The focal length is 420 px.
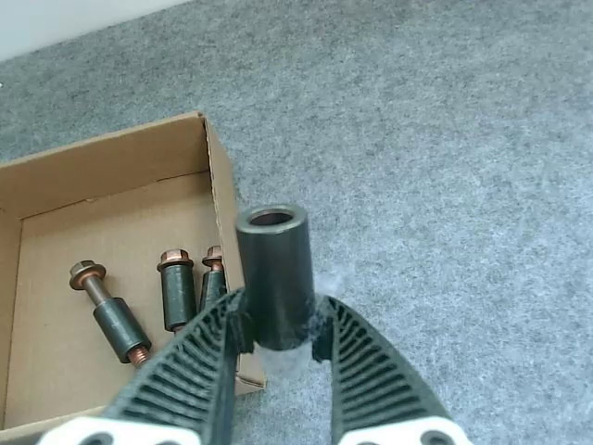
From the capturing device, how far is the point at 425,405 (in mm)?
82

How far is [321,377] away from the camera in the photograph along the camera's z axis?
21.5 cm

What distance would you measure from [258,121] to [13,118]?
200 mm

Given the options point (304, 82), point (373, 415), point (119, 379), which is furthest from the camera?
point (304, 82)

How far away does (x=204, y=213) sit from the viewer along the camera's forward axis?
0.264 meters

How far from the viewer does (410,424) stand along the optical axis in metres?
0.077

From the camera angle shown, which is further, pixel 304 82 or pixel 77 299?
pixel 304 82

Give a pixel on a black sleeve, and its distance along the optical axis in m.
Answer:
[276, 274], 0.102 m

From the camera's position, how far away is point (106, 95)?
0.322m

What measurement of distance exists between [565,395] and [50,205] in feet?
1.031

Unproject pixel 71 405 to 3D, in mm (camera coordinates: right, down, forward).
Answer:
(-127, 99, 226)

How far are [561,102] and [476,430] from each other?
0.200m

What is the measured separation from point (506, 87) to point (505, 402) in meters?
0.190

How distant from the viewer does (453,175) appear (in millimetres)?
251

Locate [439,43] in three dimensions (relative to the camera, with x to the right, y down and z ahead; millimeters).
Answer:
(93, -126, 294)

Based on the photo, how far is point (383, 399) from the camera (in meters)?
0.085

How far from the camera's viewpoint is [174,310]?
0.729 ft

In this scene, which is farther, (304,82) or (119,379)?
(304,82)
